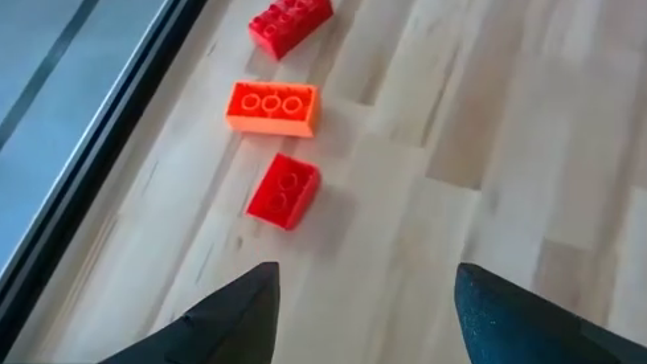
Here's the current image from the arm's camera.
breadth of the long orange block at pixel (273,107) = 3.8 cm
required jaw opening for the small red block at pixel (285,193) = 3.5 cm
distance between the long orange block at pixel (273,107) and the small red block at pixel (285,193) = 7.5 cm
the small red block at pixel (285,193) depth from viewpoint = 28.6 cm
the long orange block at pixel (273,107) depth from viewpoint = 31.9 cm
